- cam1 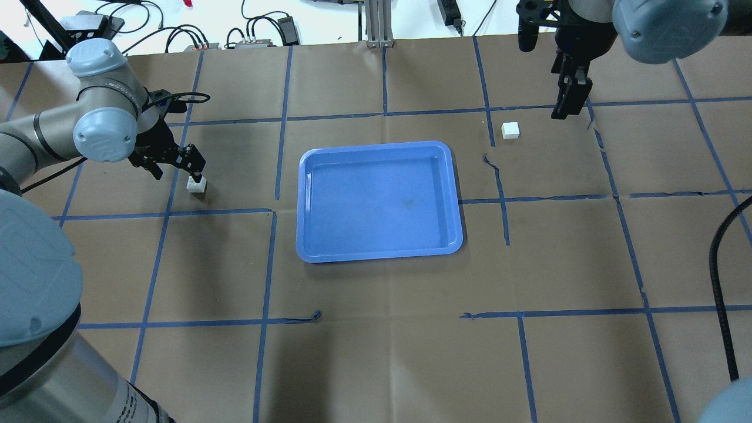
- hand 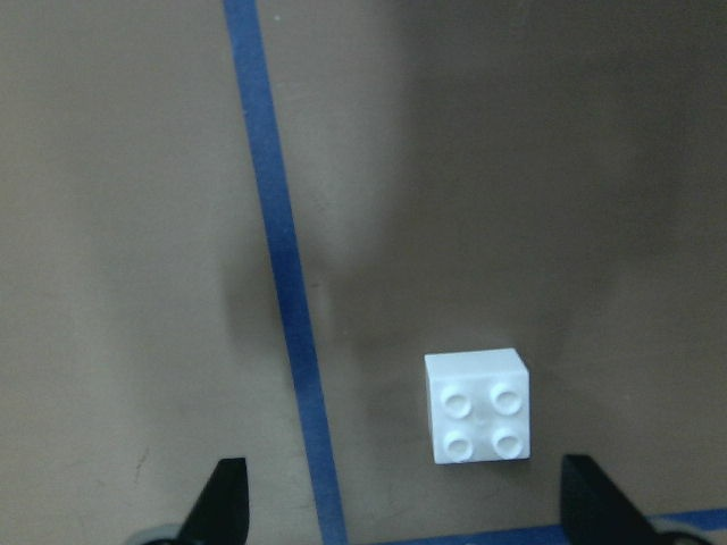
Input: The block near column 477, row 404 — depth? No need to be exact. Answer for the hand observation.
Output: 17 cm.
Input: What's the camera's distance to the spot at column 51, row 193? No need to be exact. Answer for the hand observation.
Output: 17 cm.
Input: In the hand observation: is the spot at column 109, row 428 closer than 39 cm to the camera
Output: Yes.
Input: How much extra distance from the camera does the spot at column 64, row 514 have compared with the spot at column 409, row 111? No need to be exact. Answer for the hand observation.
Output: 4 cm.
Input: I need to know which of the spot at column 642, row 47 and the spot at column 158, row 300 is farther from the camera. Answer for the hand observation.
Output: The spot at column 158, row 300.
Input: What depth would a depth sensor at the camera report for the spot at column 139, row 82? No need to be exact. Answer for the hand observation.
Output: 16 cm.
